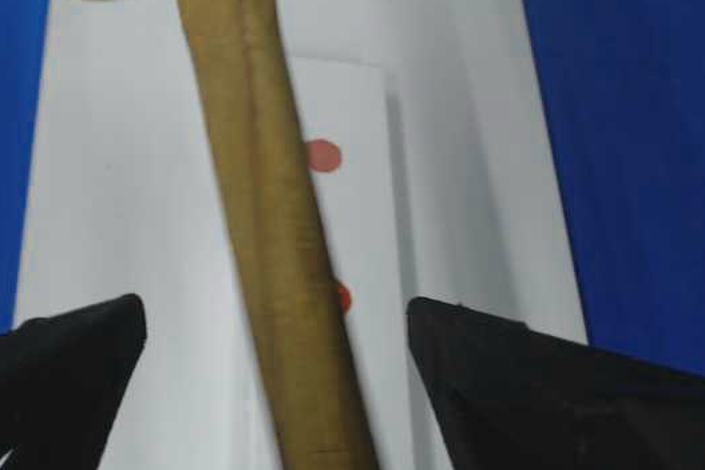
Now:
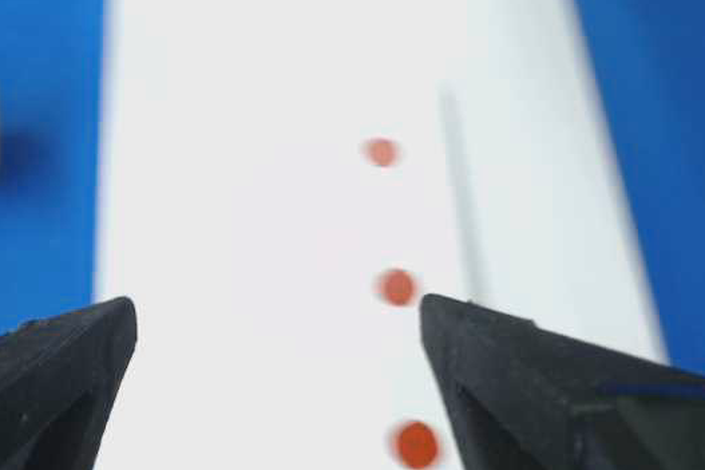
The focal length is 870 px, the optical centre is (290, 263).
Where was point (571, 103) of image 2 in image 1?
[523, 114]
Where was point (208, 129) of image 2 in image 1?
[145, 121]
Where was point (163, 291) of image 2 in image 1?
[86, 286]
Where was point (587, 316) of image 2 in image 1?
hidden
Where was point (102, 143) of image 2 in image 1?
[34, 130]
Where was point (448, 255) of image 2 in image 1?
[381, 264]
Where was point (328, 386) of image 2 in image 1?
[246, 393]
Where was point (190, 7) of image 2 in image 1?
out of view
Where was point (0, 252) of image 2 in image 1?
out of view
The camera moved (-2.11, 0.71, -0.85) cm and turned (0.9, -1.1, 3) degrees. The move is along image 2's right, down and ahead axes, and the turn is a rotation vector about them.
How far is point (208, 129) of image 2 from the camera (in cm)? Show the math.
Same point in image 1: (145, 121)
Lens distortion: small
With the camera's turn undone = (145, 121) rotated by (-0.9, 1.1, -3) degrees = (156, 143)
Parallax in x = 156 - 208 = -52 px
Pixels from centre = 156 - 290 = -134 px
Depth = (focal length * move right - pixels from centre * move ahead) / parallax = (870 * (-2.11) - (-134) * (-0.85)) / (-52) = (-1835.7 - 113.9) / (-52) = -1949.6 / (-52) = 37.5 cm
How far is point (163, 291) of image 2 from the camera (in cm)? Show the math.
Same point in image 1: (86, 286)
Lens distortion: small
With the camera's turn undone = (86, 286) rotated by (-0.9, 1.1, -3) degrees = (105, 310)
Parallax in x = 105 - 163 = -58 px
Pixels from centre = 105 - 290 = -185 px
Depth = (focal length * move right - pixels from centre * move ahead) / parallax = (870 * (-2.11) - (-185) * (-0.85)) / (-58) = (-1835.7 - 157.25) / (-58) = -1992.95 / (-58) = 34.4 cm
